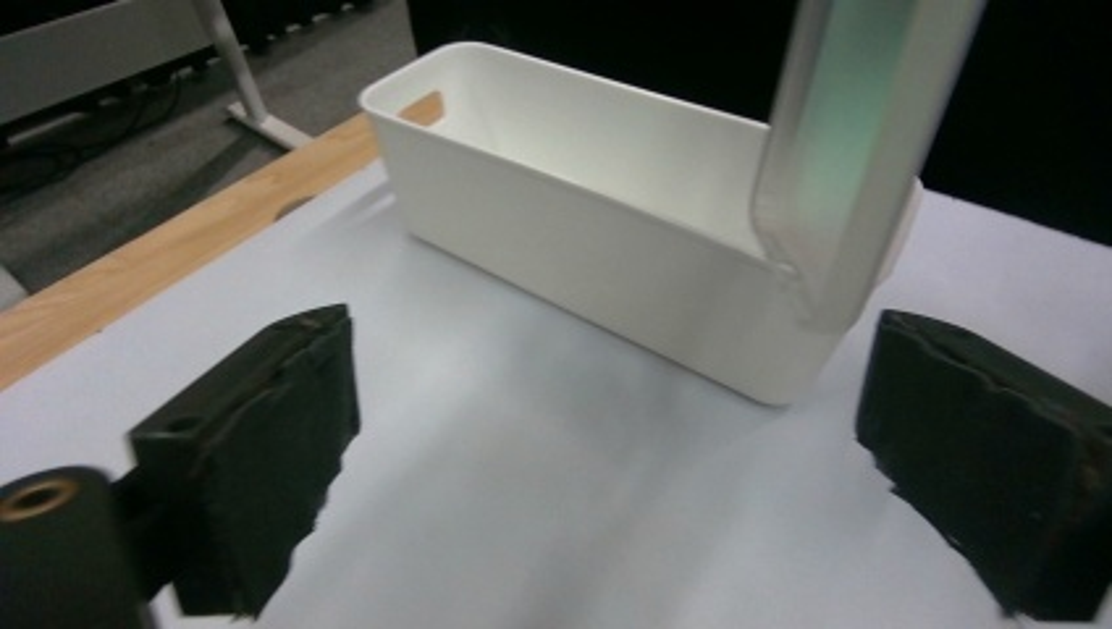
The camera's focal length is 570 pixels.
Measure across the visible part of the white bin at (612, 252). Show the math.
True size ≈ 12.4 cm
Edge pixels: (563, 305), (662, 96)
Apparent size = √((662 - 563)² + (305 - 96)²) = 231 px
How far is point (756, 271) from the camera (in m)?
0.225
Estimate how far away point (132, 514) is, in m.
0.059
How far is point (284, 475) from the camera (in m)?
0.072
